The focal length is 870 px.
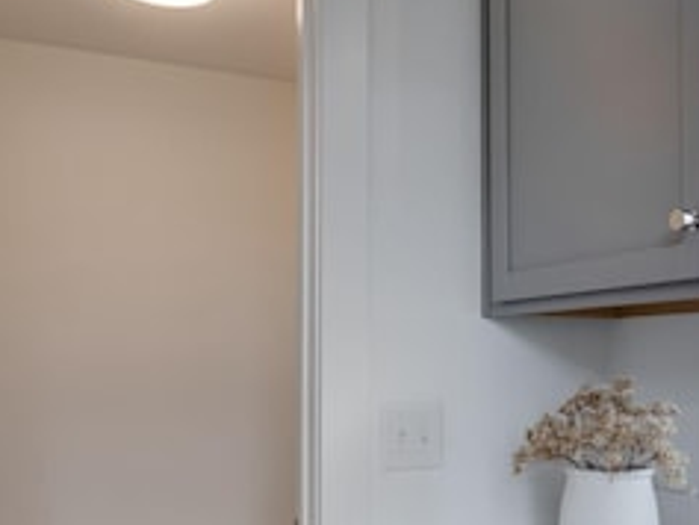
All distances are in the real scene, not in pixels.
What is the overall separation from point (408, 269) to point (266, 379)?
1.93 m

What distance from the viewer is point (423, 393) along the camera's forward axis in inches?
62.9

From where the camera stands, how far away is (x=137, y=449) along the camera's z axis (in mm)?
3259

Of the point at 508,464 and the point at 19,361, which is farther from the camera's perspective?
the point at 19,361

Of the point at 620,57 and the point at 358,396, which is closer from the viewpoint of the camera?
the point at 620,57

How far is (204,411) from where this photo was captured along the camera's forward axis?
11.0 feet

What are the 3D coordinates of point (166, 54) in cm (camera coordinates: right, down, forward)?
(-63, -73, 333)

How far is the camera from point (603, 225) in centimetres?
132

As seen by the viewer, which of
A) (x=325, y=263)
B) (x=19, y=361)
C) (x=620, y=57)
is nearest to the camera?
(x=620, y=57)

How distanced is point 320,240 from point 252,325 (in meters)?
1.93

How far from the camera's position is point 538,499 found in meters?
1.67

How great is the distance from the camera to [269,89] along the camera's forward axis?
356 centimetres

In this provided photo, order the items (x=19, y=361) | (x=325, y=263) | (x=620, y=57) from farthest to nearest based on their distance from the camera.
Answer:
(x=19, y=361)
(x=325, y=263)
(x=620, y=57)

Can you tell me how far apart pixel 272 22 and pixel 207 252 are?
2.93ft

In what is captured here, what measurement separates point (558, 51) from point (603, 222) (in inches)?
12.6

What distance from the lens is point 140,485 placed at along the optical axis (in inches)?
128

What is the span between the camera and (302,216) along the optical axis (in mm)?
1599

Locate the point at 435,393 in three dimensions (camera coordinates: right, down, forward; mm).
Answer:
(165, 249, 1607)

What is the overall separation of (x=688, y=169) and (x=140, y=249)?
2503mm

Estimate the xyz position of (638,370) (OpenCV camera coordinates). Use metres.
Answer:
(0.57, 0.21, 1.65)

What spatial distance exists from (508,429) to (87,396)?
200 cm

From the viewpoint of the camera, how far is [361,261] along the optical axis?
157cm

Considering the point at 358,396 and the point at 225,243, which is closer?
the point at 358,396
